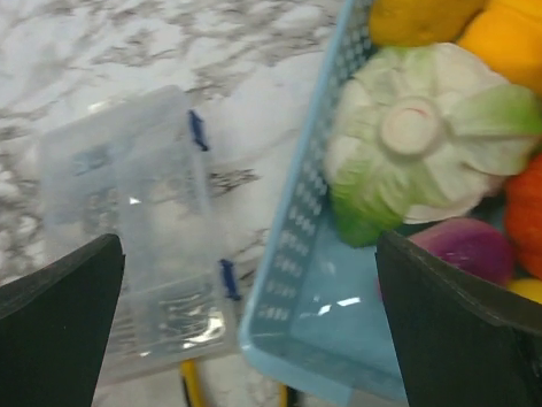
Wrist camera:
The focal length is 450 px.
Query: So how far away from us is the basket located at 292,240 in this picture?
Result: 28.0 centimetres.
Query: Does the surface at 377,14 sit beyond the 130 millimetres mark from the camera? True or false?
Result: True.
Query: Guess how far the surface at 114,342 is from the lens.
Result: 34.7 centimetres.
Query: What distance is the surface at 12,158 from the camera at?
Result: 43.1 centimetres.
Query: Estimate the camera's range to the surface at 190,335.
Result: 32.2 centimetres.
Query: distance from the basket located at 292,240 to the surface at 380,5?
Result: 16.4 centimetres.
